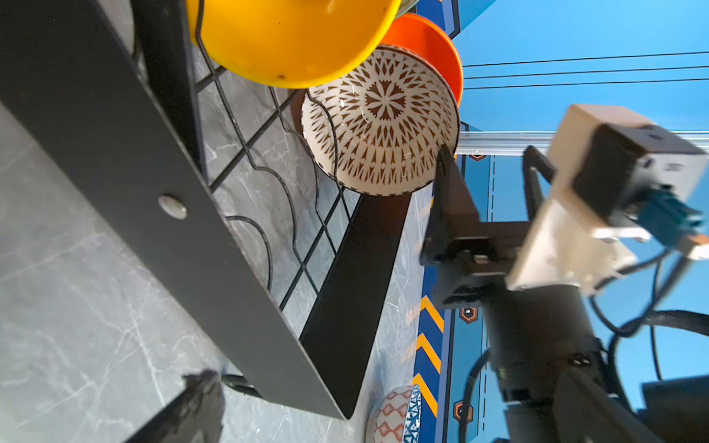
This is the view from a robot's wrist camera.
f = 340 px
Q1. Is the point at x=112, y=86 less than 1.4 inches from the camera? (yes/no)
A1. no

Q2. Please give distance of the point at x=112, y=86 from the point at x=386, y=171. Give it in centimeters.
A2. about 22.1 centimeters

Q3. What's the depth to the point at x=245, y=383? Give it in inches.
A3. about 8.6 inches

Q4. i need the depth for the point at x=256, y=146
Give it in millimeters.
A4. about 223 millimeters

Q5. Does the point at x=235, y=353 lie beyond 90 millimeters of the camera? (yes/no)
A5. yes

